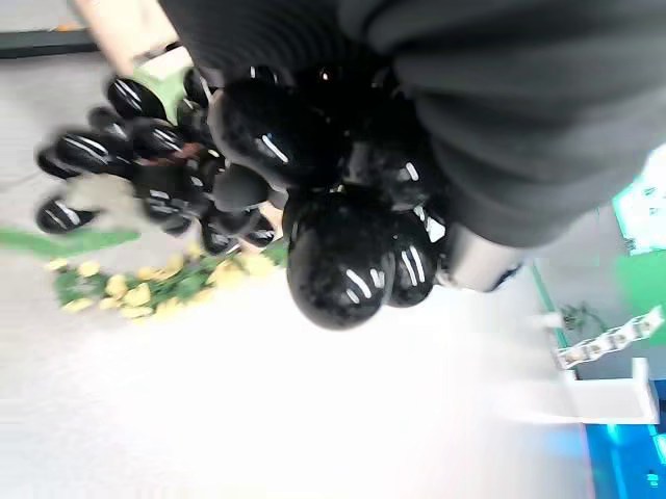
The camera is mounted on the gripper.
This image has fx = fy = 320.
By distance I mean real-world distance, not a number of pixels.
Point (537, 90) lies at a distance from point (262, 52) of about 5.5 cm.
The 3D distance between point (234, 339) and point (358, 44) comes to 56.1 cm.
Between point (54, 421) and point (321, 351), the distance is 47.4 cm.
